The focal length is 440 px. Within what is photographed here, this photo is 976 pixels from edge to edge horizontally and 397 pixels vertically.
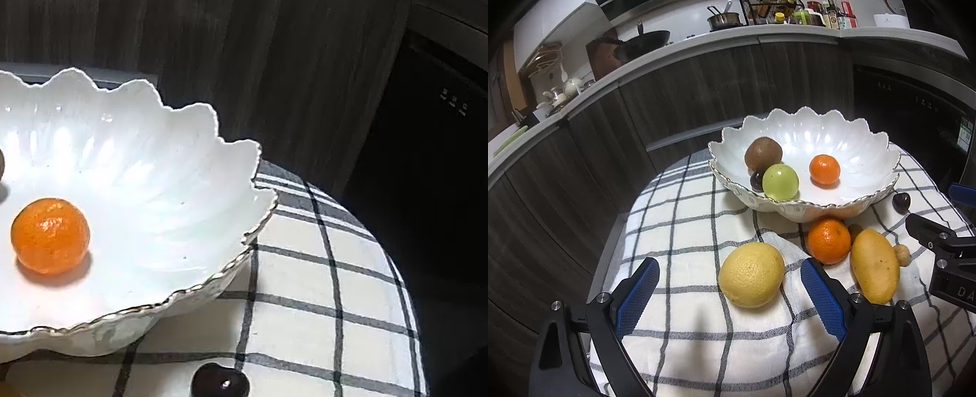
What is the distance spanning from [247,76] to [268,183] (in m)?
0.435

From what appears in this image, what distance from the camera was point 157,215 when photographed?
12.34 inches

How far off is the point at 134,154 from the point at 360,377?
235 millimetres

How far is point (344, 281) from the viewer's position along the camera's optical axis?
0.327 meters

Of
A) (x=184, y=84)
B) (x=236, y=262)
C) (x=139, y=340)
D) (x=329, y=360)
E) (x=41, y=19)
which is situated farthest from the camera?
(x=184, y=84)

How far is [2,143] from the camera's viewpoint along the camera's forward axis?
32.4 cm

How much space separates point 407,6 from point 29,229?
2.493 feet

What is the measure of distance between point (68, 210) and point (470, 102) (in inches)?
21.82

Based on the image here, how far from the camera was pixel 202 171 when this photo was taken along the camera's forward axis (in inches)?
12.78

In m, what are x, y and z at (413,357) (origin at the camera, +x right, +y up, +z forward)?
(0.123, -0.102, 0.281)

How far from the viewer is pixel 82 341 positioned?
15.8 centimetres

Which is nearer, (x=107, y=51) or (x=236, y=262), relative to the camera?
(x=236, y=262)

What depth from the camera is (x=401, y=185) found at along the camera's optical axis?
72.4cm

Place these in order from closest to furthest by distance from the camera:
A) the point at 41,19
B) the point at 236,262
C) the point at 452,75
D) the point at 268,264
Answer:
the point at 236,262 → the point at 268,264 → the point at 452,75 → the point at 41,19

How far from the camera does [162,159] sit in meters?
0.344

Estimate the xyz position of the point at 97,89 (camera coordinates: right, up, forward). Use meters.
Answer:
(-0.120, 0.097, 0.359)

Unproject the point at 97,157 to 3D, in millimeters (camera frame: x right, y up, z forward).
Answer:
(-117, 36, 348)

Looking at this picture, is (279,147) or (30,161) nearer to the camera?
(30,161)

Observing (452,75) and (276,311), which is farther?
(452,75)

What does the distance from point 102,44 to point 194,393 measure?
0.680 metres

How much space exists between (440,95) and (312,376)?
0.544m

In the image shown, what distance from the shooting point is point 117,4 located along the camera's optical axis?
0.692 metres

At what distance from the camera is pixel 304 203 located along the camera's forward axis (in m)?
0.406
